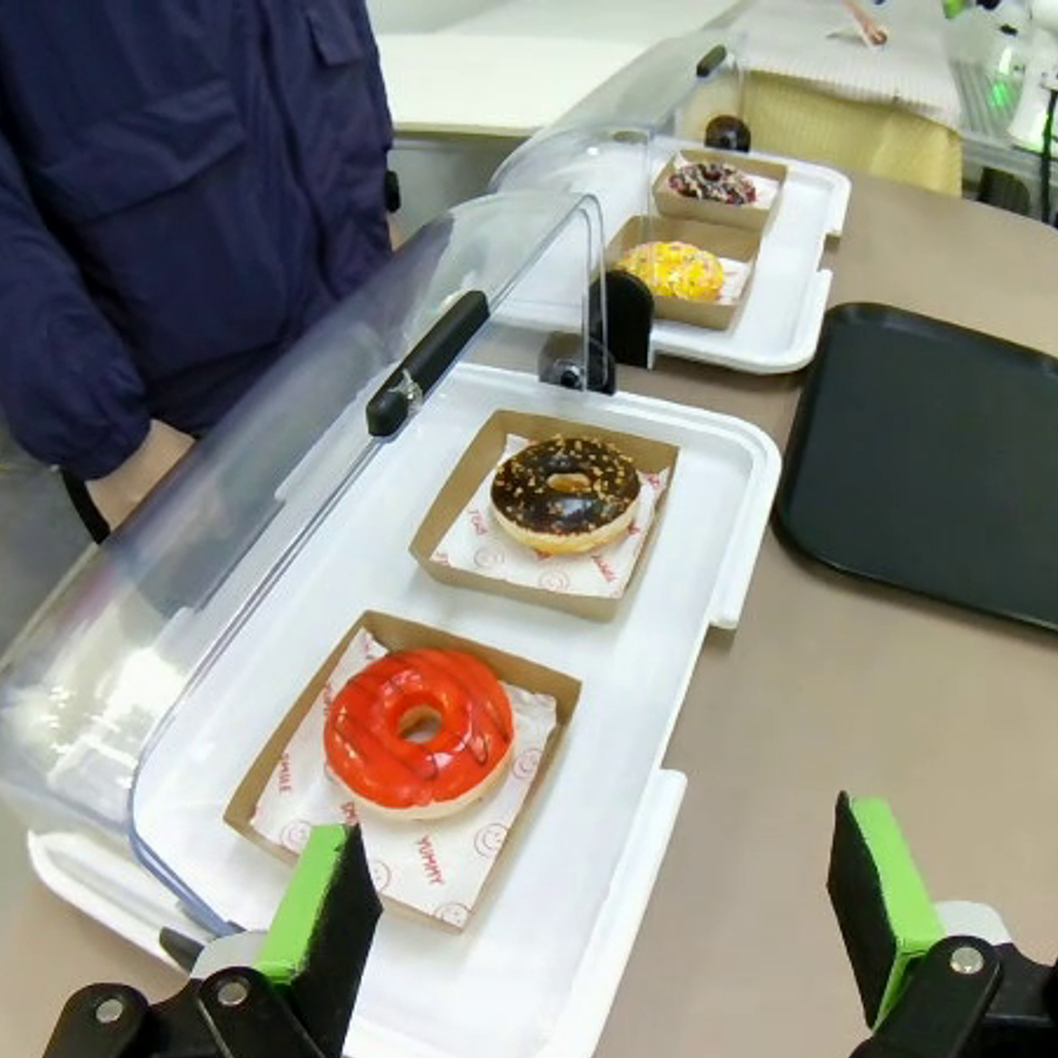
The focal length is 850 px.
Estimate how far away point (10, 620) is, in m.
1.607
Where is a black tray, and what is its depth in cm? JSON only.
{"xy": [948, 470], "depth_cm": 58.1}
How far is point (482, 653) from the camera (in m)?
0.449
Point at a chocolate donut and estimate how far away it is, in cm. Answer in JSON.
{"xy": [568, 491], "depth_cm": 53.7}
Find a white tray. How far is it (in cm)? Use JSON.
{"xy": [484, 1014], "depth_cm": 34.9}
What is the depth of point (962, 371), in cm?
66.3
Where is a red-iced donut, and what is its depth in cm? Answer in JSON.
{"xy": [402, 775], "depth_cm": 39.7}
